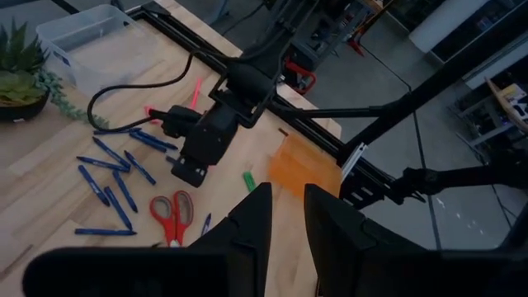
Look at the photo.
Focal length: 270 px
The move that takes the tool tip to the red-handled scissors at (171, 214), in its own frame, is 188 mm left, 225 mm down and 329 mm forward.
